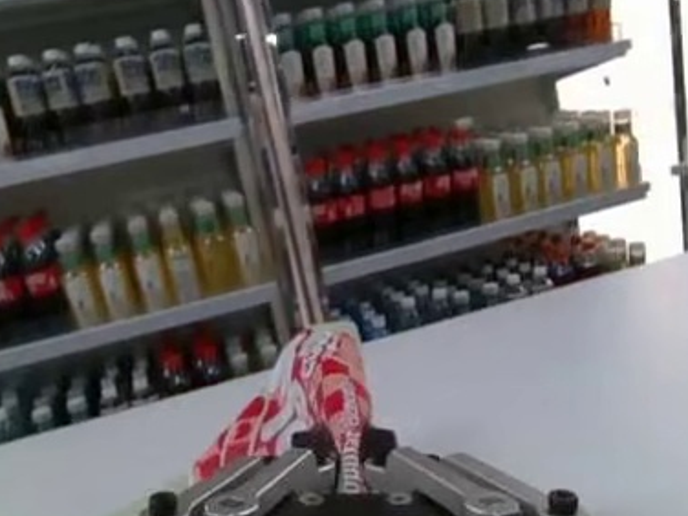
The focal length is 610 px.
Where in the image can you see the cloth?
[313,396]

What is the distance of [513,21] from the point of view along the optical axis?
1457 millimetres

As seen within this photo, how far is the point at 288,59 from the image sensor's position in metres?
1.303

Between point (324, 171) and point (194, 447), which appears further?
point (324, 171)

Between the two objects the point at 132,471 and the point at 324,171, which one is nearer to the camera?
the point at 132,471

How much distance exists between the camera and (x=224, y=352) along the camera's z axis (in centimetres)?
139.1

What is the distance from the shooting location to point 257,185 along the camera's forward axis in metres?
1.275

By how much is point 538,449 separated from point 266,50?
37.46 inches

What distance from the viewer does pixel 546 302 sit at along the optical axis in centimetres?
65.8

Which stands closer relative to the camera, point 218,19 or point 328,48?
point 218,19

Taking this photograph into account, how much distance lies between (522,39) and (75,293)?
1162 millimetres

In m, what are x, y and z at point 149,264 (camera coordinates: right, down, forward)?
(-0.407, 0.013, 1.237)

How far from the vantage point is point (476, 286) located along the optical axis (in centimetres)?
151.3

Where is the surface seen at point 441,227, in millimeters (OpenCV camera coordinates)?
(228, -69, 1445)

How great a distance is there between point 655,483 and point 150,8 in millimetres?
1421

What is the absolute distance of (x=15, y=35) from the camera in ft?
4.430

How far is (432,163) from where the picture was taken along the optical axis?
141.2 centimetres

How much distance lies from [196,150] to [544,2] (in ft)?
2.974
